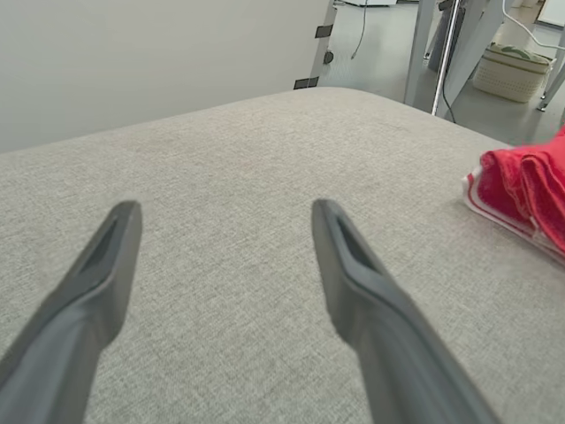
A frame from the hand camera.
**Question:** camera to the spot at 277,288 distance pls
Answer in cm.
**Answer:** 21.9 cm

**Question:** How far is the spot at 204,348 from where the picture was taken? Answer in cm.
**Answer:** 17.9 cm

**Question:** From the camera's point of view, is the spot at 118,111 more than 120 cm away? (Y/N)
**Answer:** N

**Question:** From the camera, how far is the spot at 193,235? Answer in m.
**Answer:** 0.238 m

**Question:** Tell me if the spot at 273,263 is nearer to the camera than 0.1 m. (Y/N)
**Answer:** N

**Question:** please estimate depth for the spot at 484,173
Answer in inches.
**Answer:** 13.1 in

